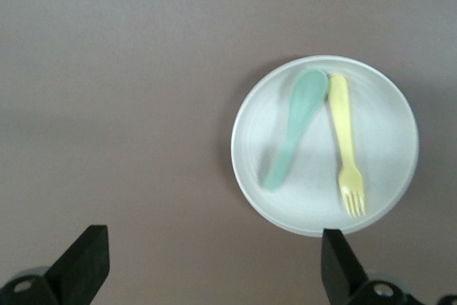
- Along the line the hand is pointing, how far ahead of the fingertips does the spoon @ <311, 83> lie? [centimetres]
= 22.8
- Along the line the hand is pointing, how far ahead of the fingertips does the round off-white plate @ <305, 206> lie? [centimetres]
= 25.4
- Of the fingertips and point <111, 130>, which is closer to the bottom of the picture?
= the fingertips
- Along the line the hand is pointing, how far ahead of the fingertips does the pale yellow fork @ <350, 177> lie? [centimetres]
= 24.5
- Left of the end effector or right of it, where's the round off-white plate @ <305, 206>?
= right
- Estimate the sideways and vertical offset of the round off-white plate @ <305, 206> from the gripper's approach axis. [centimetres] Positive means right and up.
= (8.8, -7.1)
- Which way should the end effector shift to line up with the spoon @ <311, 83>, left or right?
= right
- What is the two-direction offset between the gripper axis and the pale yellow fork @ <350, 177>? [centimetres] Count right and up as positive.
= (13.8, -3.4)
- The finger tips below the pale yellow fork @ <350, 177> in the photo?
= yes
